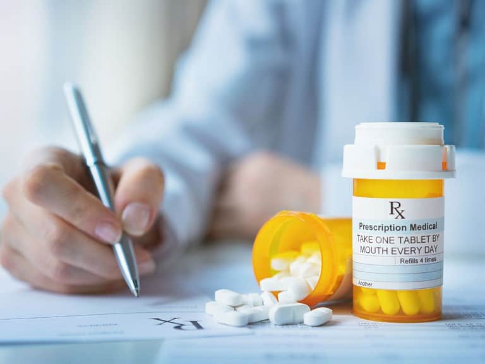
- spatial distance the silver pen located at column 100, row 179 to the white bottle cap located at column 398, row 151 (centimetres): 14.9
- farthest of the white bottle cap located at column 398, row 151 and the silver pen: silver pen
- range to the spot at pixel column 365, row 313 (centimetres): 35.6
